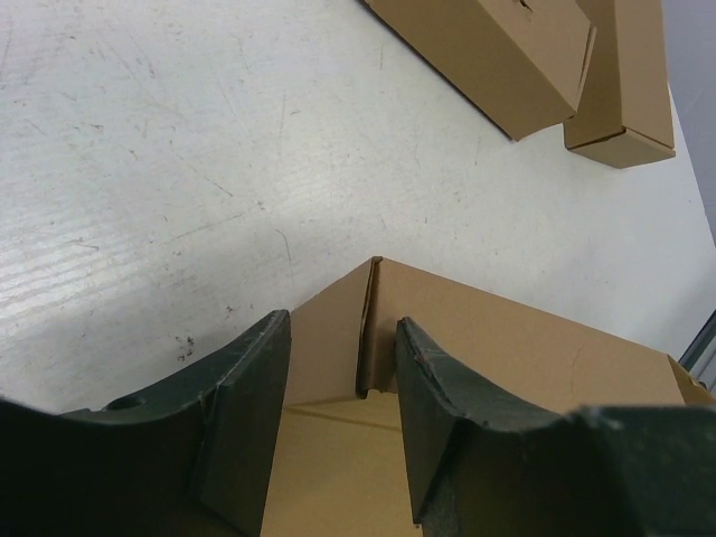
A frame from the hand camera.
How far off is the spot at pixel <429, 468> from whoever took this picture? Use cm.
6.9 cm
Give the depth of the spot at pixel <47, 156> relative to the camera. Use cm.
18.1 cm
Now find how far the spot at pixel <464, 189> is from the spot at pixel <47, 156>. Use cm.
24.8 cm
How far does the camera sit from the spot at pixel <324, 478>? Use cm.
23.5 cm
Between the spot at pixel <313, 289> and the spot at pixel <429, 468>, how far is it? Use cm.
17.9 cm
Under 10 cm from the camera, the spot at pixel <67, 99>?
No
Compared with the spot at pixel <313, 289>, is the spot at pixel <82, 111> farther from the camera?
No
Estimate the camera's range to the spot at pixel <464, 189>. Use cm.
31.7 cm
